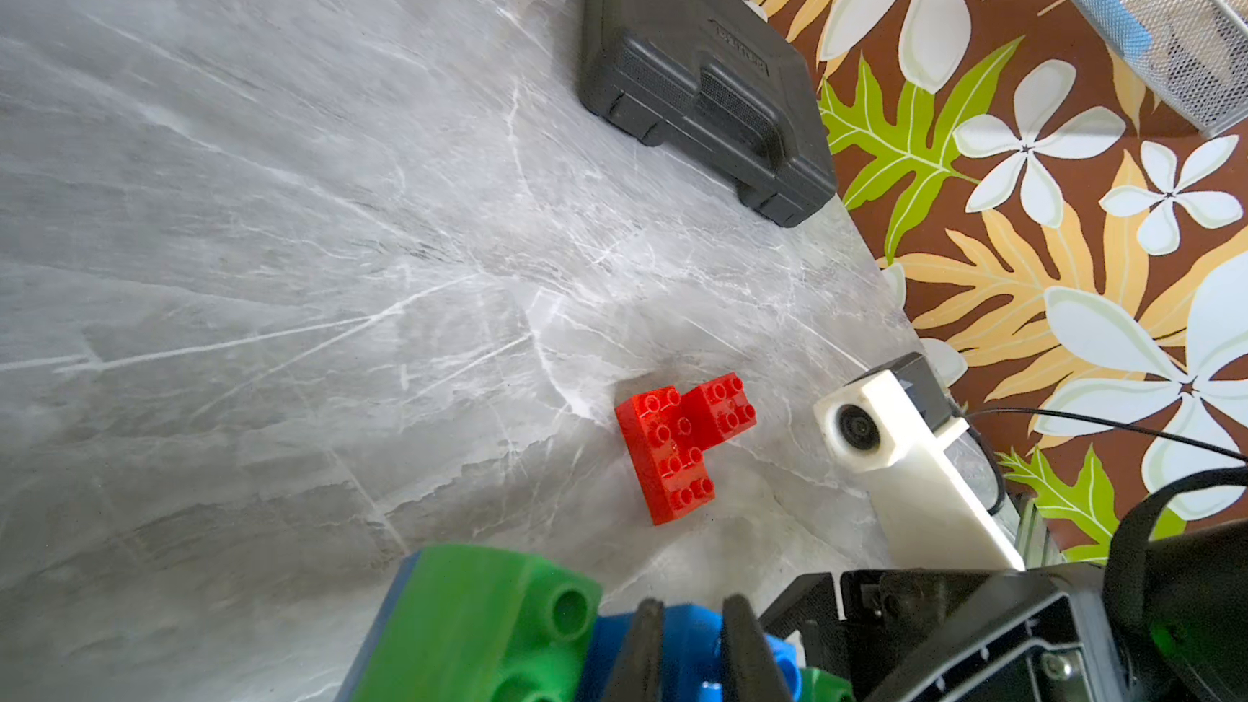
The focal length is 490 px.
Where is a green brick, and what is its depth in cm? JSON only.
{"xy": [458, 690], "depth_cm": 8.4}
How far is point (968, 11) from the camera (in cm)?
51.7
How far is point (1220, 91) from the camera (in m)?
0.369
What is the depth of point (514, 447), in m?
0.226
